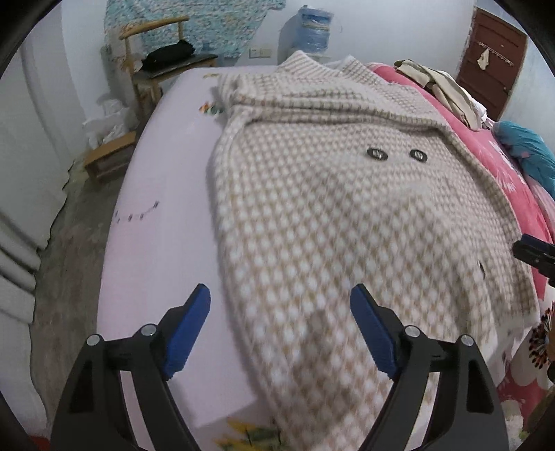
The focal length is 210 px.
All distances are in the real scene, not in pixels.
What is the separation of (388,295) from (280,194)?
0.399 ft

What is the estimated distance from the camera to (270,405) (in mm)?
101

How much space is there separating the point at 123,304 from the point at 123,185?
142mm

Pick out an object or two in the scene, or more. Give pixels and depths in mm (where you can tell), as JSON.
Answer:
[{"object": "floor", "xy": [69, 250]}, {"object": "wooden chair", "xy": [163, 65]}, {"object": "beige-and-white checked coat", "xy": [329, 208], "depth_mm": 172}, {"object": "pale lilac bed sheet", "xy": [163, 195], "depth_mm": 189}]

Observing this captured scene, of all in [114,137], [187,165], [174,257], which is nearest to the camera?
[174,257]

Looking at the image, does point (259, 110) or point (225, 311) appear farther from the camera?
point (259, 110)

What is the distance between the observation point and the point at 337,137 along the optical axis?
0.242m

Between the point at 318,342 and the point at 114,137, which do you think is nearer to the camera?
the point at 318,342

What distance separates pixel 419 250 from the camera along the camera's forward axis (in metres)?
0.137

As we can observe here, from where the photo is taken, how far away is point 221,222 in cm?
16.7

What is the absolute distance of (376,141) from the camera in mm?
239

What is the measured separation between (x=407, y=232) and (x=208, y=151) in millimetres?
221

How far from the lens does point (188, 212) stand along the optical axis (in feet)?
0.594

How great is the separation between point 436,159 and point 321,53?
1.529 meters

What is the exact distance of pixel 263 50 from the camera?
1.213m

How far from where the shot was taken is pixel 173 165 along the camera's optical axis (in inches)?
8.35

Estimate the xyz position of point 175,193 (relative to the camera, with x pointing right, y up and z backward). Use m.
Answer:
(-0.100, 0.039, -0.191)

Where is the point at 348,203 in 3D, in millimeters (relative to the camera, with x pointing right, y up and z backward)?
(59, 25, -168)
